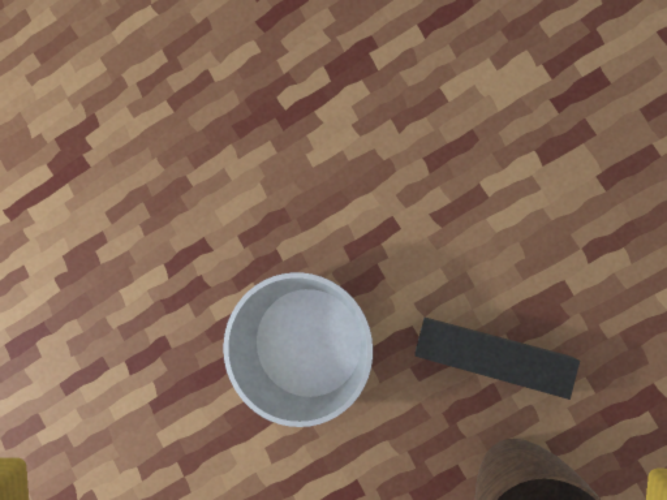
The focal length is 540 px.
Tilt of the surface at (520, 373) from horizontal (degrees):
0°
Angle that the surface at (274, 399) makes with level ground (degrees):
75°
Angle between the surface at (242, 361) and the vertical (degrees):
14°
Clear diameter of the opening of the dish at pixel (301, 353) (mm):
79 millimeters
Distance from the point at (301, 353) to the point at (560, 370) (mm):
146 millimeters
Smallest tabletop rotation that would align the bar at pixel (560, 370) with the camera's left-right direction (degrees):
14°
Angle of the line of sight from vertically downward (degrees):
10°
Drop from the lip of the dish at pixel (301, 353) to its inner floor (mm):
30 millimeters
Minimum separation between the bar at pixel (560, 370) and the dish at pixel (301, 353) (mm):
24 millimeters
